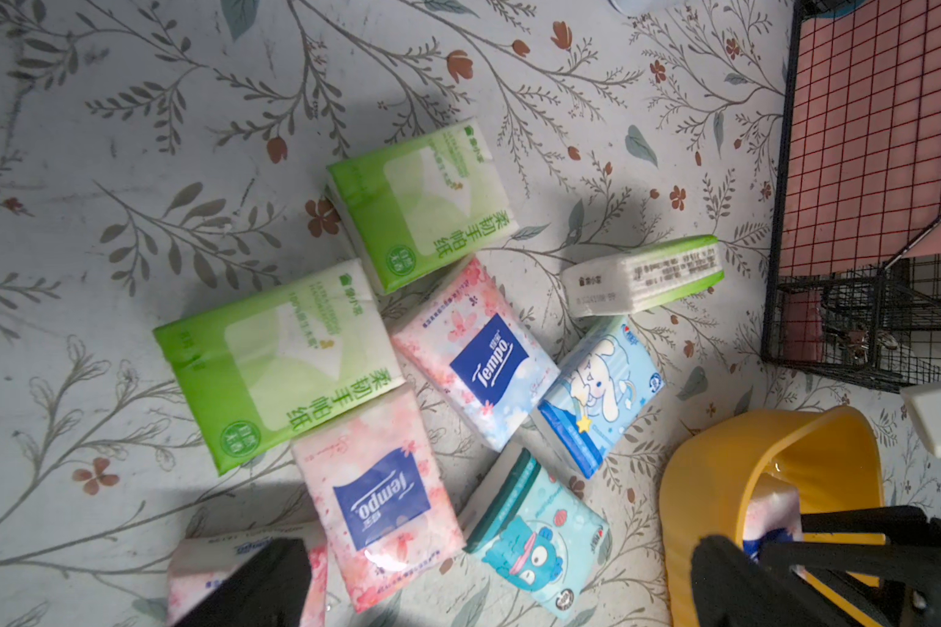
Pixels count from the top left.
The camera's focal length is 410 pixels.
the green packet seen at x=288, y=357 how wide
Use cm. 5.0 cm.
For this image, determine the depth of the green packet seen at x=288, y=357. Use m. 0.153 m.
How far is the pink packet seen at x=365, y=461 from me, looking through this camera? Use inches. 6.5 in.
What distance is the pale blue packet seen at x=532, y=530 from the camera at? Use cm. 20.2 cm.
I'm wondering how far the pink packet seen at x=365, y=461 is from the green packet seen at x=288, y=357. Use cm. 4.9 cm.
